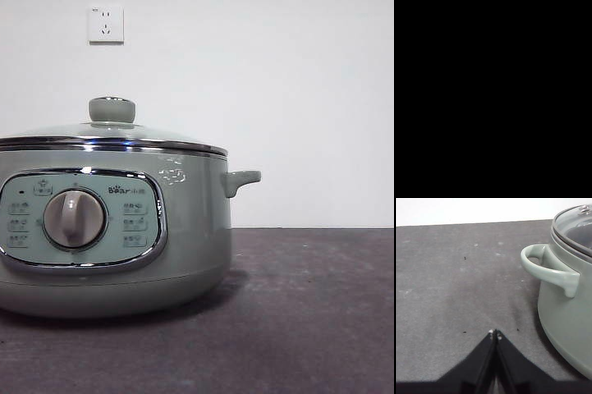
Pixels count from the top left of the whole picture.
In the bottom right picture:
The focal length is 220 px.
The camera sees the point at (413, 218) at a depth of 69.3 cm.
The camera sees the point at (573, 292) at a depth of 19.3 cm.
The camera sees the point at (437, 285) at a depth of 40.4 cm.
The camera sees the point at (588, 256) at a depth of 17.8 cm.
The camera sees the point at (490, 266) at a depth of 46.4 cm.
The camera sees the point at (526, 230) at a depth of 65.1 cm.
